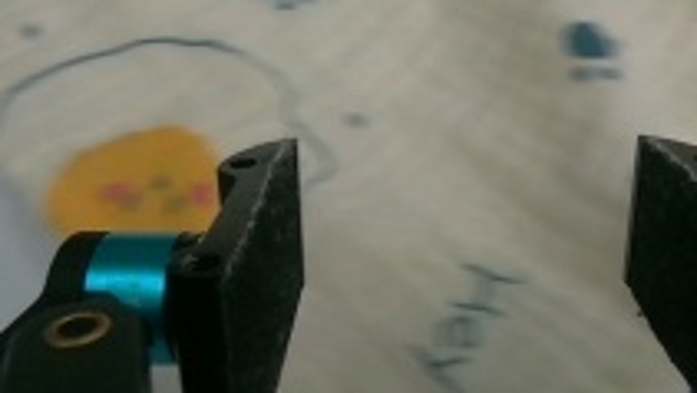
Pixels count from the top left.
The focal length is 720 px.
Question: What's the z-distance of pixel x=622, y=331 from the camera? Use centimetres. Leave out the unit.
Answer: 12.9

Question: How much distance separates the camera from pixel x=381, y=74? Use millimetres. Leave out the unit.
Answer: 164

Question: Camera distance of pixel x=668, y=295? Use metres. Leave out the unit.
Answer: 0.088

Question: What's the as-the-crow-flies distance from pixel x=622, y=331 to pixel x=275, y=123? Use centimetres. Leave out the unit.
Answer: 8.3

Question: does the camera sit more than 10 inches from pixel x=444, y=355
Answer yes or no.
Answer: No

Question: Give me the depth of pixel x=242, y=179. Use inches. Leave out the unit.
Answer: 3.7

